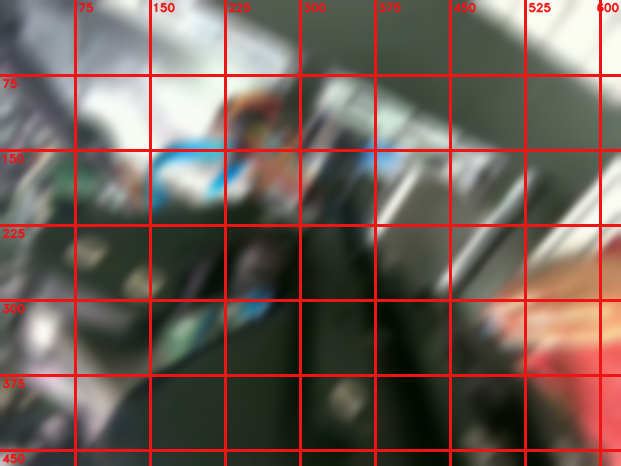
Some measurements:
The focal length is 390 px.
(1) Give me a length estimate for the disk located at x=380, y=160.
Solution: I'd say 1.7 cm.
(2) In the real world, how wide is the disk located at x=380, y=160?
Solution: Approximately 1.0 cm.
